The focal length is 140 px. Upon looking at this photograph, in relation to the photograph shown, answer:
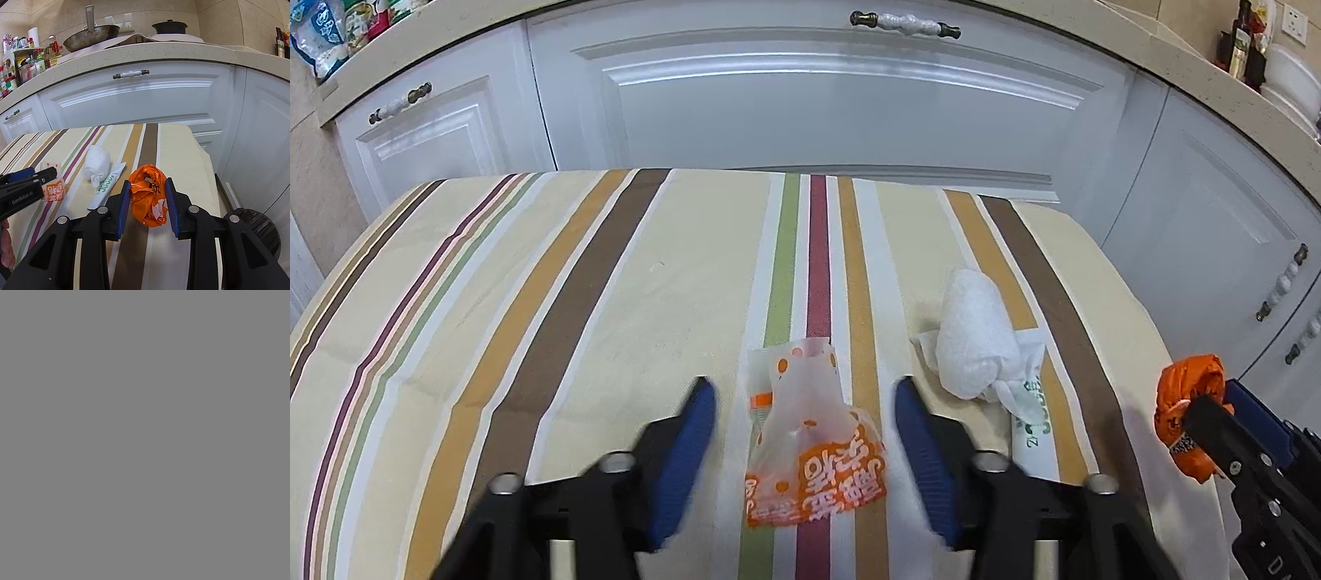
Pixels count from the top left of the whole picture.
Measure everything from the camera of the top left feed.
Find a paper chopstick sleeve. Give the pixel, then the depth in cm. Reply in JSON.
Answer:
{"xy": [107, 185], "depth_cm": 18.4}

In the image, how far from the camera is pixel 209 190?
0.169 metres

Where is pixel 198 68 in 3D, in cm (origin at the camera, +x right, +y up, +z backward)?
(19.2, 28.0, -41.5)

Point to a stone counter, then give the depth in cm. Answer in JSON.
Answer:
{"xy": [168, 53], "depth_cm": 37.1}

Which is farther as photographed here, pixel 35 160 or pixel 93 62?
pixel 93 62

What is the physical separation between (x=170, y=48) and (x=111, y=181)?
0.423 metres

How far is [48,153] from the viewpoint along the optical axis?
0.299 m

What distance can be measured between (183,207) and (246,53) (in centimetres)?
53.4

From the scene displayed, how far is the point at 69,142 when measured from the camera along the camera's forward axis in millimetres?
326

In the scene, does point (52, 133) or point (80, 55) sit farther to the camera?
point (80, 55)

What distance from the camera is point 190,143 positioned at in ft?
0.863

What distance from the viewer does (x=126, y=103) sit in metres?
0.483

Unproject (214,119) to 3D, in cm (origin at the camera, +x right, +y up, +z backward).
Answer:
(31.1, 11.6, -55.4)

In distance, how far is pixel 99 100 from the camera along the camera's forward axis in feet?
1.527

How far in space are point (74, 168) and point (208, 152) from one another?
2.077ft

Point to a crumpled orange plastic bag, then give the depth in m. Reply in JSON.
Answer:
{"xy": [149, 196], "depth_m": 0.113}

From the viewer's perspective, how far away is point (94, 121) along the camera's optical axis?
0.511m

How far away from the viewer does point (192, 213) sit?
0.070 m

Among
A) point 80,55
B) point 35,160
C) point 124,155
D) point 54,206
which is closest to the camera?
point 54,206

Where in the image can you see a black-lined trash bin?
[255, 227]

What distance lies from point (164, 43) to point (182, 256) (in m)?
0.505
